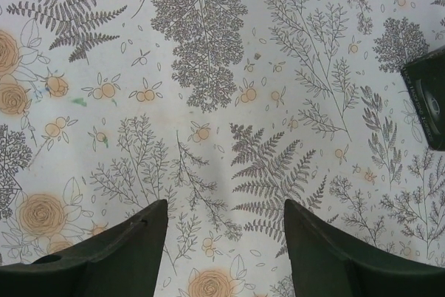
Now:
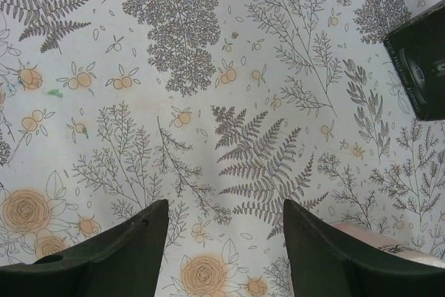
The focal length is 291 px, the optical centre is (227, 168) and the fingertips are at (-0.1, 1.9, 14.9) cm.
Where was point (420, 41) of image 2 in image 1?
[437, 74]
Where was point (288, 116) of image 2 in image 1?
[304, 138]
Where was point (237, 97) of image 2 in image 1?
[256, 116]
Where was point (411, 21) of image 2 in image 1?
[430, 55]
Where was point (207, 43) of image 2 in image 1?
[230, 63]
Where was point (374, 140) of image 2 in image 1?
[386, 166]
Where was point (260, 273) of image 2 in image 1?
[266, 291]
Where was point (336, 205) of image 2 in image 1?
[345, 228]
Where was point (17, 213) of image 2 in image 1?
[33, 216]
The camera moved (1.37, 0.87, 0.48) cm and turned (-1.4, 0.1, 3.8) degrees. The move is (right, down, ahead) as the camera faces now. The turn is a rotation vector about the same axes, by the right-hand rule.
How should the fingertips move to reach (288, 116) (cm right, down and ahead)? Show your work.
Match in image 1: (304, 138)
Lens distortion: small
With the camera's turn undone = (304, 138) rotated by (1.4, -0.1, -3.8) degrees = (301, 126)
Disparity in x = 301 − 288 = 13 px
Pixels from centre = 301 − 227 = 74 px
Depth = (focal length × move right − pixels from centre × move ahead) / disparity = (291 × 1.37 − 74 × 0.48) / 13 = (398.67 − 35.52) / 13 = 363.15 / 13 = 27.9 cm
Right of the camera = (x − centre x) × depth / focal length = (288 − 227) × 27.9 / 291 = 5.8 cm
Down from the camera = (y − centre y) × depth / focal length = (116 − 168) × 27.9 / 291 = -5.0 cm
From the fingertips = (right, down, depth) − fingertips = (5.8, -5.0, 27.9) − (-0.1, 1.9, 14.9) = (5.9, -6.9, 13.0) cm
Between the fingers? no
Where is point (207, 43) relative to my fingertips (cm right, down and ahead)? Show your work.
Match in image 1: (230, 63)
Lens distortion: small
With the camera's turn undone = (230, 63) rotated by (1.4, -0.1, -3.8) degrees = (222, 55)
Disparity in x = 222 − 207 = 15 px
Pixels from centre = 222 − 227 = -5 px
Depth = (focal length × move right − pixels from centre × move ahead) / disparity = (291 × 1.37 − (-5) × 0.48) / 15 = (398.67 − (-2.4)) / 15 = 401.07 / 15 = 26.7 cm
Right of the camera = (x − centre x) × depth / focal length = (207 − 227) × 26.7 / 291 = -1.8 cm
Down from the camera = (y − centre y) × depth / focal length = (43 − 168) × 26.7 / 291 = -11.5 cm
From the fingertips = (right, down, depth) − fingertips = (-1.8, -11.5, 26.7) − (-0.1, 1.9, 14.9) = (-1.7, -13.4, 11.8) cm
Between the fingers? no
